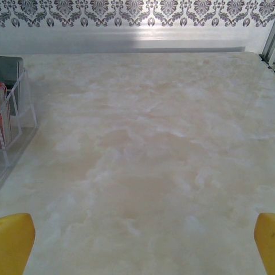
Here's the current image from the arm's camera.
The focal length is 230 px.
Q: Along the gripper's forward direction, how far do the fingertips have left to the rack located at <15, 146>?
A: 13.6 cm
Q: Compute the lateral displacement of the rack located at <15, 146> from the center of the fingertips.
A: left: 13.2 cm
